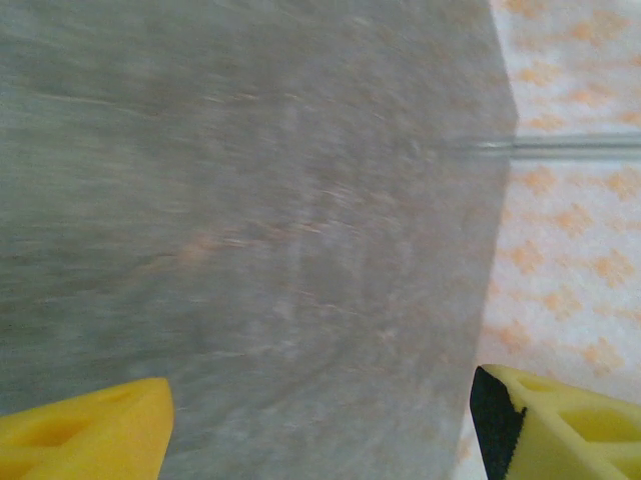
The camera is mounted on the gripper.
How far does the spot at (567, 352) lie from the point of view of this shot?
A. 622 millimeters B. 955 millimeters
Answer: A.
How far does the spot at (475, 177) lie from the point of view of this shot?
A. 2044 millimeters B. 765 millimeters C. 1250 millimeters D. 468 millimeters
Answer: D.
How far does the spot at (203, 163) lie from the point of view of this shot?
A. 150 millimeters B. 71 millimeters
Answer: A.
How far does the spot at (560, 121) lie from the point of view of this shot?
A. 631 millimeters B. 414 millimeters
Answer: A.
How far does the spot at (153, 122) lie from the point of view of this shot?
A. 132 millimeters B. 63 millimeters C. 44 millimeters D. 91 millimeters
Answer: A.
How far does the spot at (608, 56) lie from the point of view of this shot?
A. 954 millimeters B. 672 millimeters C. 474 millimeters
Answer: C.
